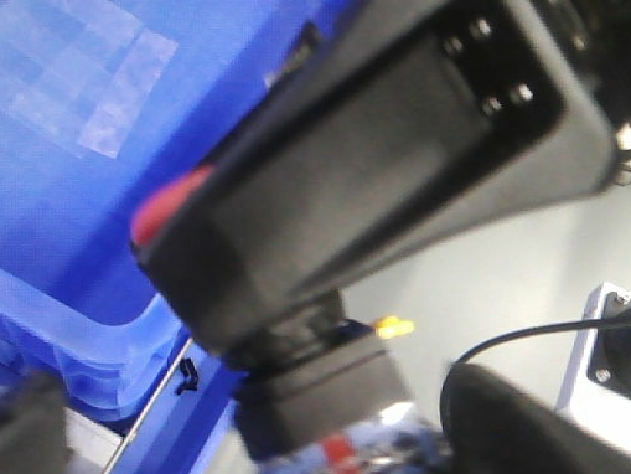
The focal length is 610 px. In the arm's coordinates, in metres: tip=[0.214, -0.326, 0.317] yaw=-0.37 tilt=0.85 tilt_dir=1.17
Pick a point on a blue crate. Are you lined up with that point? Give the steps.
Blue crate: at (19, 123)
Where the gripper would land if it went straight down: (246, 457)
Gap right in the image ≈ -0.157 m
Gap up in the image ≈ 0.279 m
Image right, in the arm's axes = (cos(yaw), sin(yaw)) = (cos(-0.37), sin(-0.37)) = (0.932, -0.362)
Image up, in the arm's axes = (-sin(yaw), cos(yaw)) = (0.362, 0.932)
Move = gap right × image right + gap up × image up = -0.157 × (0.932, -0.362) + 0.279 × (0.362, 0.932) = (-0.045, 0.317) m
Target = tip + move = (0.214, -0.326) + (-0.045, 0.317) = (0.169, -0.009) m
Distance to move = √((-0.045)² + 0.317²) = 0.320 m
Lined up (within 0.02 m)? 0.320 ≥ 0.02, so no
